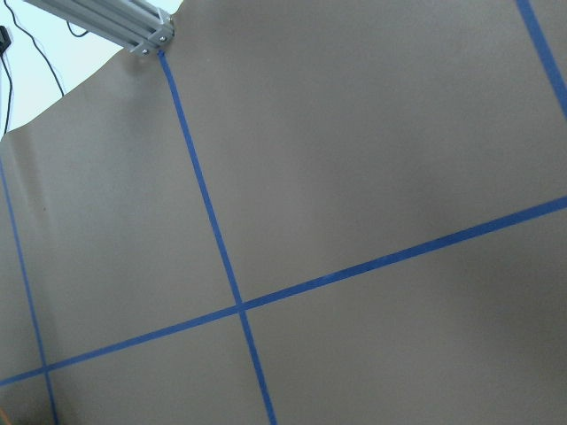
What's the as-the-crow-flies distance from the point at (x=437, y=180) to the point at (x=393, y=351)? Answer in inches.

7.3

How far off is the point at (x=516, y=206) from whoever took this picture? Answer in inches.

15.2

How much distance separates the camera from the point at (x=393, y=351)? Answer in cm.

43.5

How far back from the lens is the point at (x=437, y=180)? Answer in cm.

41.6

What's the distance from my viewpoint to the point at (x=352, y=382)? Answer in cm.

45.4

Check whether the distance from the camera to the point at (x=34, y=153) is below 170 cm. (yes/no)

Yes.

